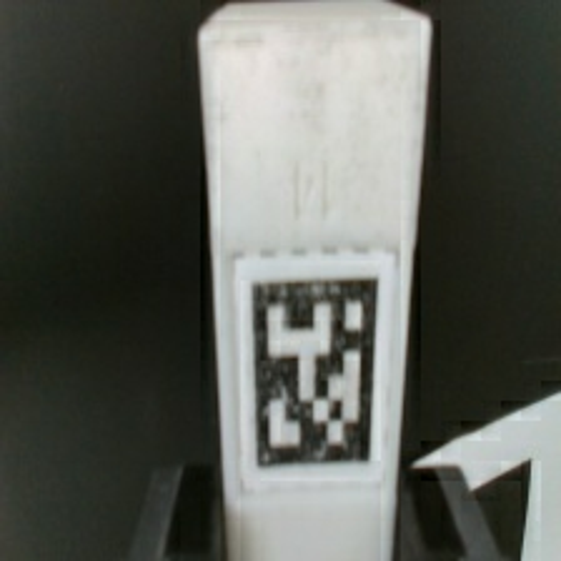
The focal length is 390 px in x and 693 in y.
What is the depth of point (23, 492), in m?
0.09
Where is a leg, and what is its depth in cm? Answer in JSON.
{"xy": [314, 226], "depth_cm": 5.1}
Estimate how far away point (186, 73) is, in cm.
7.8
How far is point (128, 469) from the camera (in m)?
0.10
